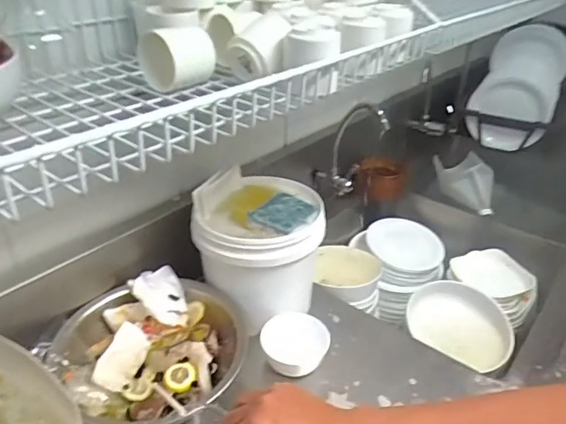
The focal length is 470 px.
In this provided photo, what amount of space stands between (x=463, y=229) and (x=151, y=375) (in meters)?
0.91

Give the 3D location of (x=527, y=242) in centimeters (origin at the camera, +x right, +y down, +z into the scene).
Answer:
(58.3, 7.3, 112.1)

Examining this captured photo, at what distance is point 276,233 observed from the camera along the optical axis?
718 millimetres

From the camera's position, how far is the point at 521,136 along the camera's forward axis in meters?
1.47

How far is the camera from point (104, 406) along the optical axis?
63.2 cm

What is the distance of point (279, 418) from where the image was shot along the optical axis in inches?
17.26

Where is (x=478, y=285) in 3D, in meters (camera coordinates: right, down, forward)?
(0.442, 0.166, 1.062)

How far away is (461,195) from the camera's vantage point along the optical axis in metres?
1.29

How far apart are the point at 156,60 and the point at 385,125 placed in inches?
21.03

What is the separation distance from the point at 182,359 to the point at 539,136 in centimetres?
128.2

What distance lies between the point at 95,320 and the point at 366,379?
437mm

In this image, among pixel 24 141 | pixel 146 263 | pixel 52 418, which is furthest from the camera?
pixel 146 263

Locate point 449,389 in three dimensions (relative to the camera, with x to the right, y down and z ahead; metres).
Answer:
(0.253, 0.270, 0.715)

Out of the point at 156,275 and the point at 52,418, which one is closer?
the point at 52,418

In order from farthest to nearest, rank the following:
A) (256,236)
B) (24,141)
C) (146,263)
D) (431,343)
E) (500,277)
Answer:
(500,277)
(431,343)
(146,263)
(256,236)
(24,141)

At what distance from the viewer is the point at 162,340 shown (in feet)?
2.36

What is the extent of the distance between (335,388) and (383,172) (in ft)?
2.21

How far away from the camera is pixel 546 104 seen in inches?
64.28

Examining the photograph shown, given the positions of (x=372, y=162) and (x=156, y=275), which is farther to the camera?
(x=372, y=162)

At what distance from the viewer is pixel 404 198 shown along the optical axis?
1.24 metres

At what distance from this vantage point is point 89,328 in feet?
2.43

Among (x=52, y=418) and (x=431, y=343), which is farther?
(x=431, y=343)

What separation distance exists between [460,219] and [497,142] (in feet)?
1.32
